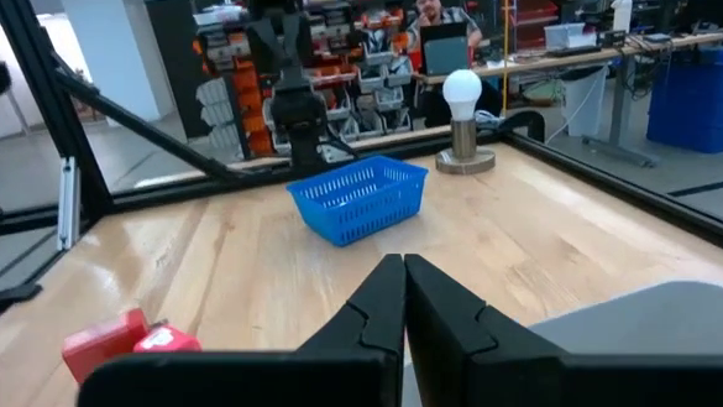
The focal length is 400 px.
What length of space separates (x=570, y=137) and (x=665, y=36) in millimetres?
852

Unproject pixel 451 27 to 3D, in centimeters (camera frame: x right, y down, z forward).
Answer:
(46.4, -90.2, 205.2)

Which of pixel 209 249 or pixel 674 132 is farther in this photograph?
pixel 674 132

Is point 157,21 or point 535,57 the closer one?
point 535,57

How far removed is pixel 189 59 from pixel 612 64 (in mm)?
3222

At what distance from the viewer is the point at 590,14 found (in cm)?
264.7

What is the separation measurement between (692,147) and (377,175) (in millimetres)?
2850

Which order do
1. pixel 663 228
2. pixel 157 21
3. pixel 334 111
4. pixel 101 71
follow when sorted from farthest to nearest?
pixel 101 71, pixel 157 21, pixel 334 111, pixel 663 228

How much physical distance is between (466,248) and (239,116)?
235.3 cm

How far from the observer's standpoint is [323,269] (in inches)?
17.16

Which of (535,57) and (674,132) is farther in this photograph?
(674,132)

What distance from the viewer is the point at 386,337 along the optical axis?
0.205 feet

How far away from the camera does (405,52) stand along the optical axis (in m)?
2.16

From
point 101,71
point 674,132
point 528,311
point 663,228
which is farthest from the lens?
point 101,71

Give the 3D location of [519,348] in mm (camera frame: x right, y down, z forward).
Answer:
(23, 21, 58)

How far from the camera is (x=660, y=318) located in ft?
0.75

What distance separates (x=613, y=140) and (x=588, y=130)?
233 millimetres

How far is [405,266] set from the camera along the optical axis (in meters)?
0.10

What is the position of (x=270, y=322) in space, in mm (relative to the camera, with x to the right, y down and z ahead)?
(-83, 108, 366)

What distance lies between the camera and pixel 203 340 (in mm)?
353

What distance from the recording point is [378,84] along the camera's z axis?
2.12 meters

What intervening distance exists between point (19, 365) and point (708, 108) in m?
3.18

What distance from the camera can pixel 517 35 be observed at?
136.20 inches
